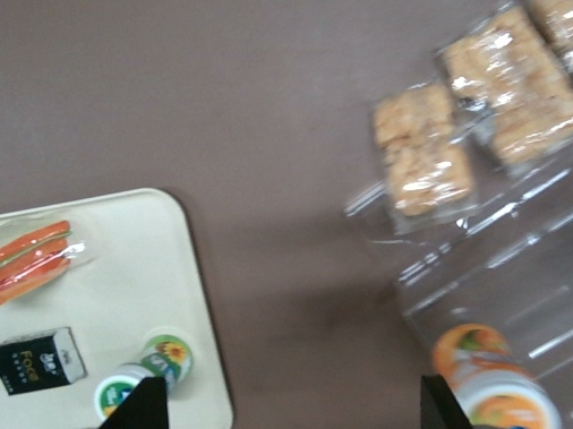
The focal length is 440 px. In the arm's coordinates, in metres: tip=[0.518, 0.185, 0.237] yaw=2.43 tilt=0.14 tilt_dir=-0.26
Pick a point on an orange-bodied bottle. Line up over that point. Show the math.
Orange-bodied bottle: at (498, 395)
Where the gripper would land: (349, 238)
Error right in the picture ≈ 0.090 m
Error up in the picture ≈ -0.049 m
Picture right, in the arm's axes = (cos(yaw), sin(yaw)) = (cos(2.43), sin(2.43)) = (-0.757, 0.653)
Picture up, in the arm's axes = (-sin(yaw), cos(yaw)) = (-0.653, -0.757)
Move = error right × picture right + error up × picture up = 0.090 × (-0.757, 0.653) + (-0.049) × (-0.653, -0.757) = (-0.036, 0.096) m
New position = tip + move = (0.518, 0.185) + (-0.036, 0.096) = (0.482, 0.281) m
Distance to move = √((-0.036)² + 0.096²) = 0.103 m
Lined up to begin with (within 0.02 m)? 0.103 ≥ 0.02, so no
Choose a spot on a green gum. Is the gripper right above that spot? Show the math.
Green gum: at (159, 367)
Where the gripper would land: (349, 238)
Error right in the picture ≈ -0.171 m
Error up in the picture ≈ -0.110 m
Picture right, in the arm's axes = (cos(yaw), sin(yaw)) = (cos(2.43), sin(2.43)) = (-0.757, 0.653)
Picture up, in the arm's axes = (-sin(yaw), cos(yaw)) = (-0.653, -0.757)
Move = error right × picture right + error up × picture up = -0.171 × (-0.757, 0.653) + (-0.110) × (-0.653, -0.757) = (0.201, -0.028) m
New position = tip + move = (0.518, 0.185) + (0.201, -0.028) = (0.719, 0.157) m
Distance to move = √(0.201² + (-0.028)²) = 0.203 m
Lined up (within 0.02 m)? 0.203 ≥ 0.02, so no
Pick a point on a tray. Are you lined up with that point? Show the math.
Tray: at (95, 286)
Where the gripper would land: (349, 238)
Error right in the picture ≈ -0.252 m
Error up in the picture ≈ -0.048 m
Picture right, in the arm's axes = (cos(yaw), sin(yaw)) = (cos(2.43), sin(2.43)) = (-0.757, 0.653)
Picture up, in the arm's axes = (-sin(yaw), cos(yaw)) = (-0.653, -0.757)
Move = error right × picture right + error up × picture up = -0.252 × (-0.757, 0.653) + (-0.048) × (-0.653, -0.757) = (0.222, -0.128) m
New position = tip + move = (0.518, 0.185) + (0.222, -0.128) = (0.740, 0.057) m
Distance to move = √(0.222² + (-0.128)²) = 0.256 m
Lined up (within 0.02 m)? 0.256 ≥ 0.02, so no
